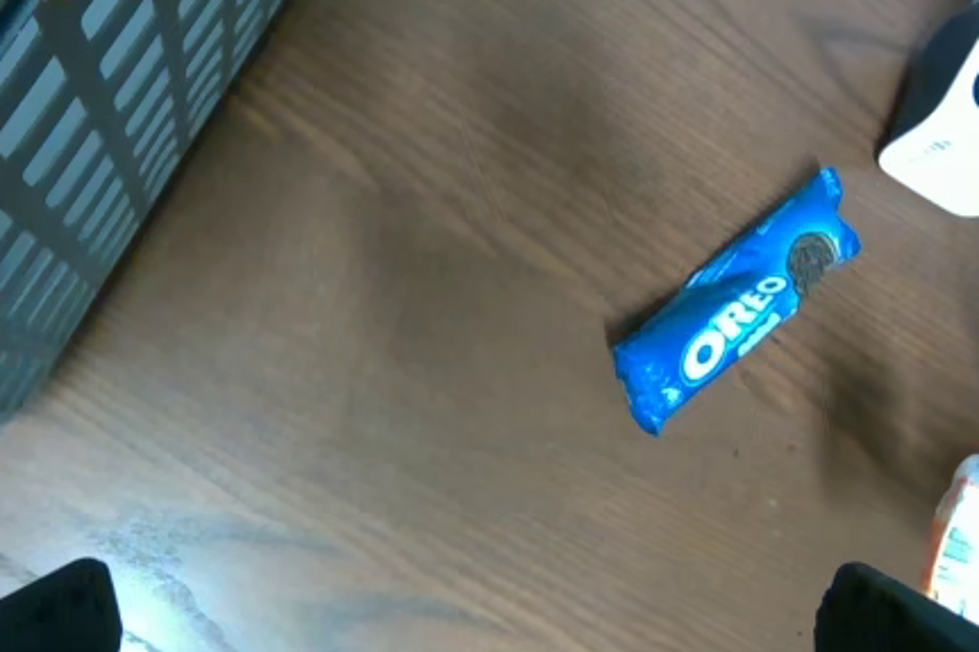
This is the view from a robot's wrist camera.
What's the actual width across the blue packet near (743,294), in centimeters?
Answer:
The blue packet near (743,294) is approximately 5.5 cm in width.
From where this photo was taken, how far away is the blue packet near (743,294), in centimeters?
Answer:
The blue packet near (743,294) lies at roughly 41.2 cm from the camera.
